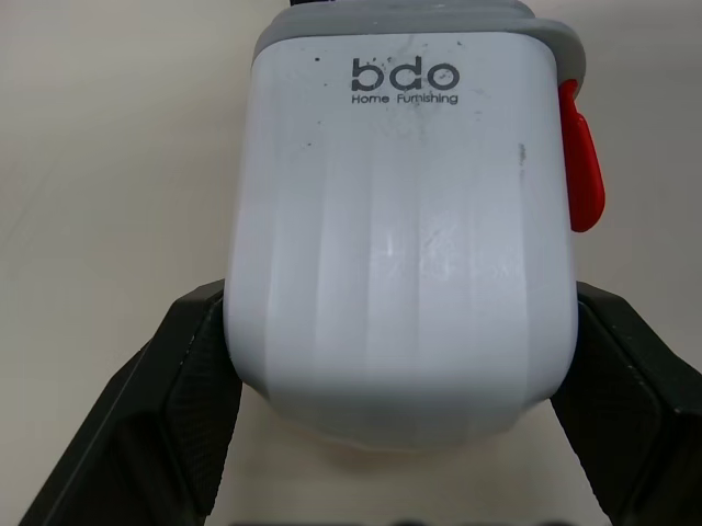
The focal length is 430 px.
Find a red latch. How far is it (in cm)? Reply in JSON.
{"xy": [580, 160], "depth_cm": 8.2}
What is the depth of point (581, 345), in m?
0.073
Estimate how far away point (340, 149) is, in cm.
7.3
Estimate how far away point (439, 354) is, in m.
0.063
